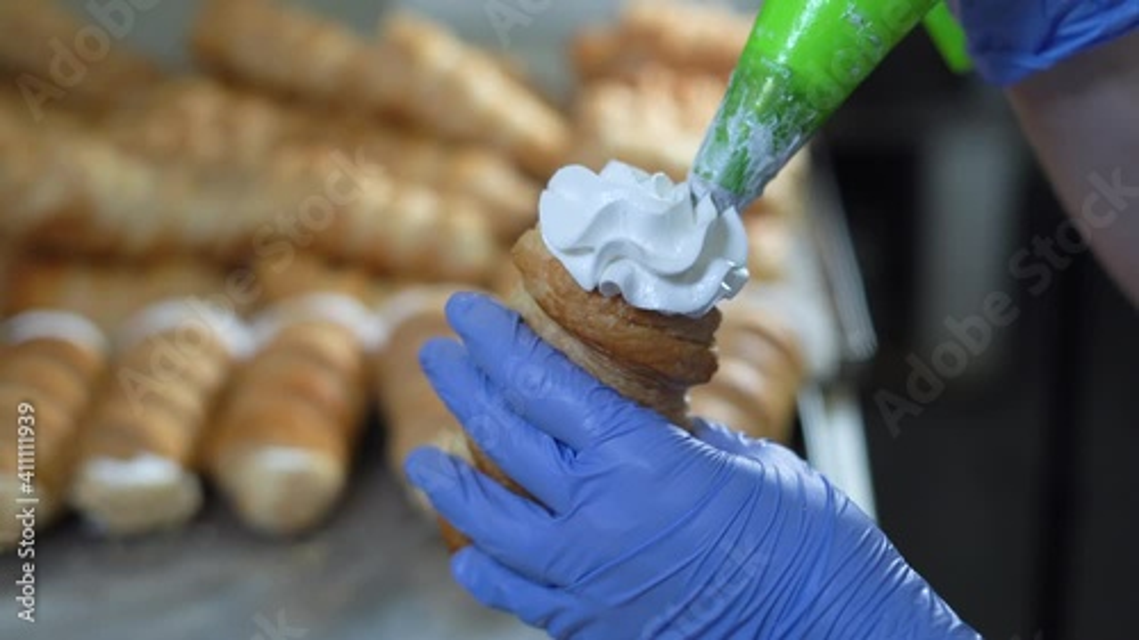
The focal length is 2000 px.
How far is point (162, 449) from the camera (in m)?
0.659
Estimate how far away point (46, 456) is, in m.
0.645
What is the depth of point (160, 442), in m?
0.660
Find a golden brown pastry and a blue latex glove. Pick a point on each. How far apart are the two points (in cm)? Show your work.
Golden brown pastry: at (607, 345), depth ≈ 49.9 cm
Blue latex glove: at (645, 513), depth ≈ 49.3 cm
Gap in the image plane ≈ 4.3 cm
Depth gap = 49.9 - 49.3 = 0.6 cm
Total distance = √(gap in the image plane² + depth gap²) = √(4.3² + 0.6²) = 4.3 cm
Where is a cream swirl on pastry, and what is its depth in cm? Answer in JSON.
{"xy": [643, 240], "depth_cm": 49.2}
